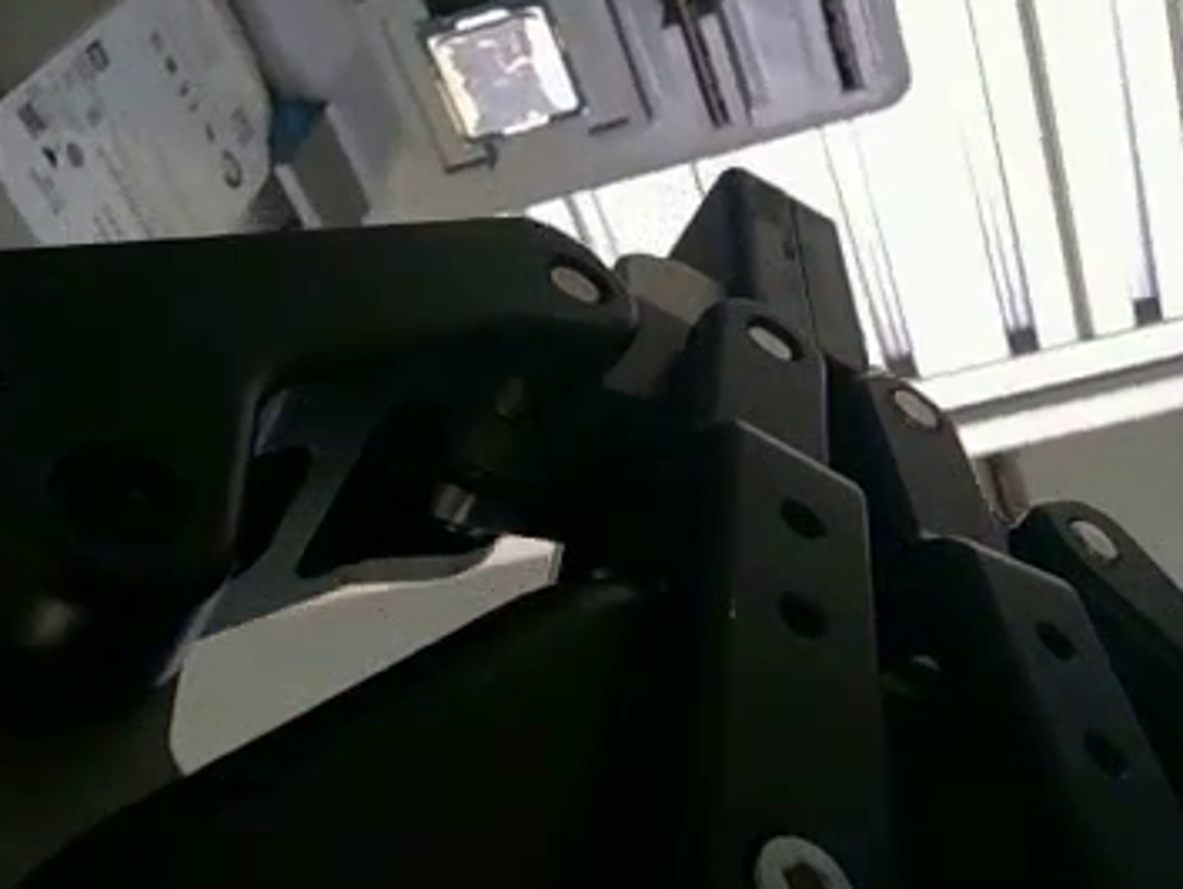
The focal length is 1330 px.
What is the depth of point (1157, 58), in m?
0.37
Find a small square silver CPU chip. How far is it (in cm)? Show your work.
Location: (502, 71)
Edge pixels: (482, 11), (524, 131)
Apparent size = √((524 - 482)² + (131 - 11)²) = 127 px
Physical size ≈ 3.4 cm
Depth = focal length × physical size / apparent size = 1330 × 3.4 / 127 = 35.6 cm
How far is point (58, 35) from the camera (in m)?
0.28
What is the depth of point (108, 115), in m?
0.29
